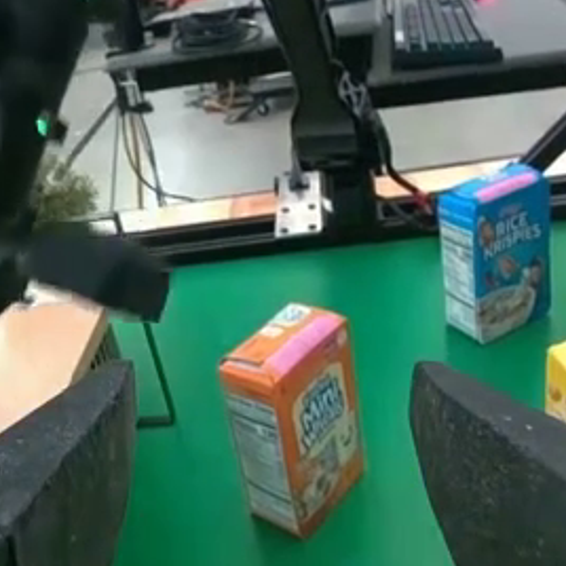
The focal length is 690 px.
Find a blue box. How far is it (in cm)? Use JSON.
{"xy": [495, 210], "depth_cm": 49.4}
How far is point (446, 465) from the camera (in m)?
0.092
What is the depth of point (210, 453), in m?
0.497
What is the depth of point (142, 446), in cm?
51.8
